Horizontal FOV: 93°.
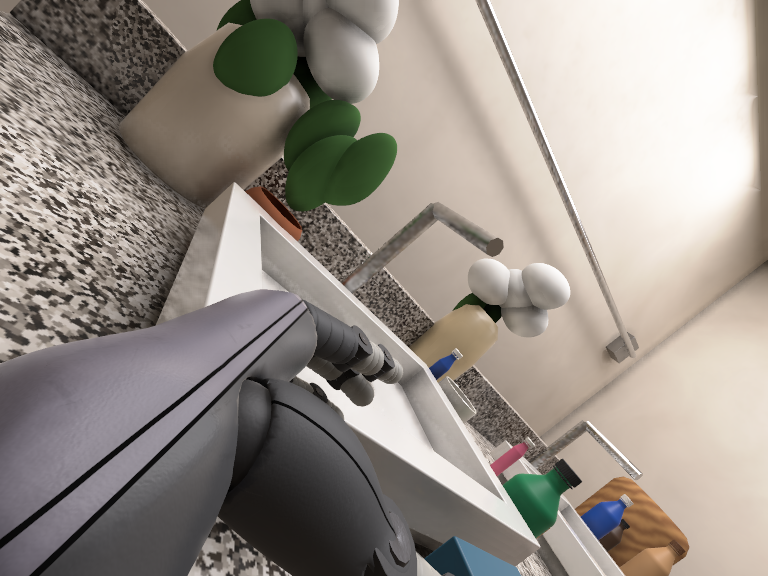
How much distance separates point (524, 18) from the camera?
956 mm

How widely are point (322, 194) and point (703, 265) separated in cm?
195.6

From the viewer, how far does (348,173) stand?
47.5 cm

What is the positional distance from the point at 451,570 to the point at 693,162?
173.2 cm

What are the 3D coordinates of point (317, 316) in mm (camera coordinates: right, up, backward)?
(-25, -11, -136)

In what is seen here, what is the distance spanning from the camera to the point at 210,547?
185 millimetres

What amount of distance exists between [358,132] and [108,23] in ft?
1.861

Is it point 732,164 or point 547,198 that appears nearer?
point 547,198

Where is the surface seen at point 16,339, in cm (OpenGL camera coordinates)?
(-18.1, -2.5, -17.9)

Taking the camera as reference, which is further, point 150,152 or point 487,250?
point 150,152

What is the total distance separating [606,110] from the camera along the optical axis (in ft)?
3.785

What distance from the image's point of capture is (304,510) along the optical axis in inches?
2.75

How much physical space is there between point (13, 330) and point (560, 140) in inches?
51.95

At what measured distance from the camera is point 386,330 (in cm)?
57.0

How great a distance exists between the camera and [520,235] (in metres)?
1.279

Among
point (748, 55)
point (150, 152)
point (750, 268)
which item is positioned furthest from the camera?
point (750, 268)

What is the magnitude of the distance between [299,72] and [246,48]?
12.3cm

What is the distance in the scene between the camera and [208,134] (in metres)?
0.452

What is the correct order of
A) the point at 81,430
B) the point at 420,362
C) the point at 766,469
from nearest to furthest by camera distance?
1. the point at 81,430
2. the point at 420,362
3. the point at 766,469

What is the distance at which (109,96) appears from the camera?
51.7cm

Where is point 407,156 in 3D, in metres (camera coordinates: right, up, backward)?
(0.067, 0.373, -1.030)

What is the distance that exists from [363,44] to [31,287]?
0.435 meters

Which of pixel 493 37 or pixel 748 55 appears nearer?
pixel 493 37
